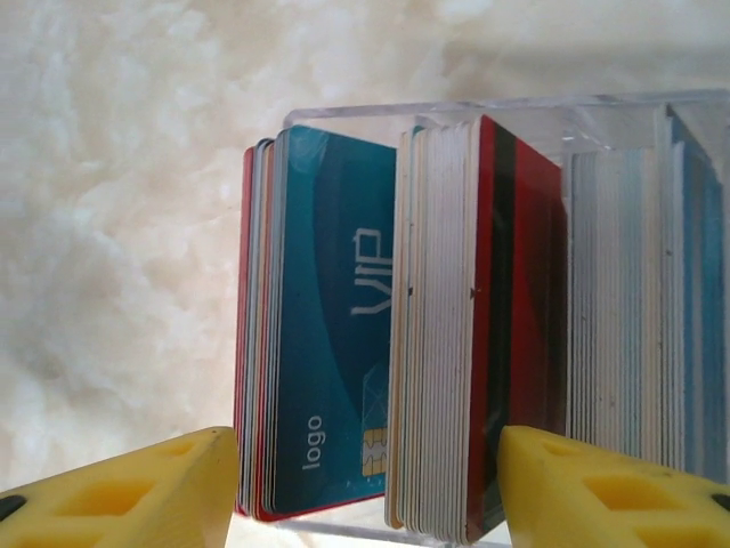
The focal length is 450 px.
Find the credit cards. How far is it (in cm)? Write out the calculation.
Position in the image: (331, 320)
Edge pixels: (307, 514), (320, 127)
Size in pixels = √((320 − 307)² + (514 − 127)²) = 387 px
True size ≈ 8.6 cm
Distance from the camera = focal length × true size ÷ size in pixels = 450 × 8.6 ÷ 387 = 10.0 cm
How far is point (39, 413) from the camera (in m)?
0.232
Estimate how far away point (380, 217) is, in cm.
10.7
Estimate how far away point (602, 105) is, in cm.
14.5
